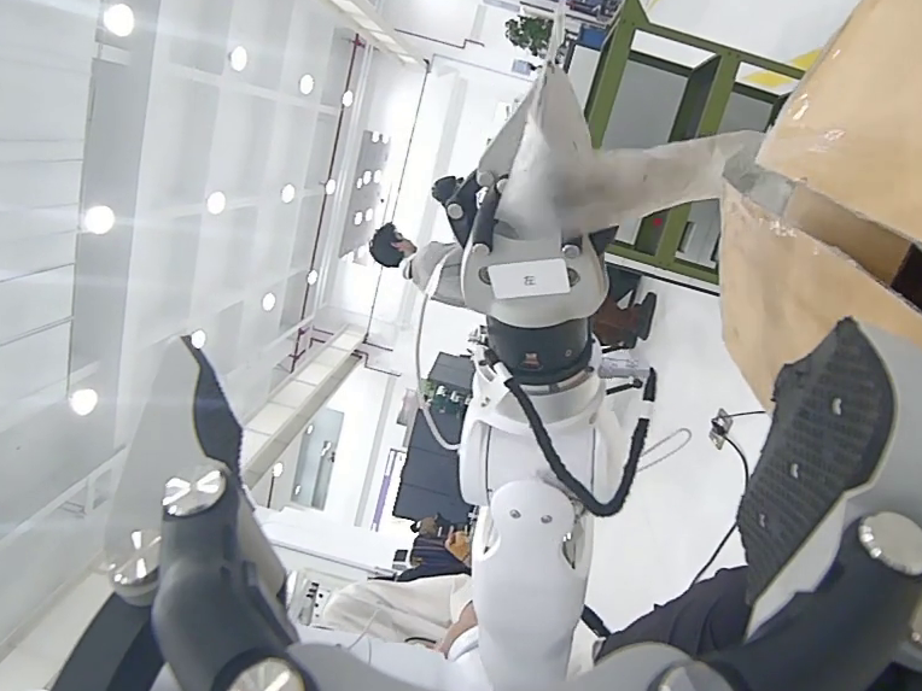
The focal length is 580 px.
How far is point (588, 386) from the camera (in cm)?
32.0
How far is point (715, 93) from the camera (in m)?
1.48
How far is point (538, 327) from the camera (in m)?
0.30
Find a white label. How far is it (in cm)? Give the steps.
Location: (530, 279)
Opposite edges: (491, 283), (569, 275)
Size in pixels = sqrt((569 - 491)**2 + (283 - 275)**2) = 78 px
Real size ~ 3.9 cm
Distance = focal length * real size / size in pixels = 580 * 3.9 / 78 = 29.0 cm
